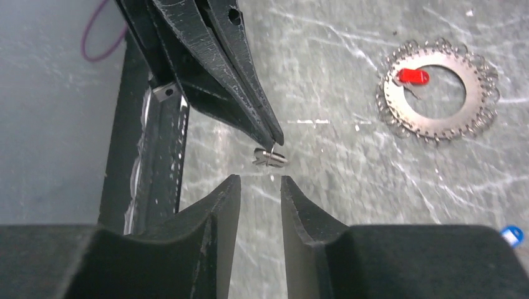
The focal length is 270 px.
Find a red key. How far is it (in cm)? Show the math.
Pixel: (410, 76)
Edge pixels: (397, 75), (429, 78)
Size in pixels = √((429 − 397)² + (78 − 75)²) = 32 px
Actual size ≈ 4.9 cm
Distance from the camera = focal length × actual size / size in pixels = 270 × 4.9 / 32 = 41.3 cm
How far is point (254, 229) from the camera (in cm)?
37.5
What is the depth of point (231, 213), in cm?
11.8
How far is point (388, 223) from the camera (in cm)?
36.1
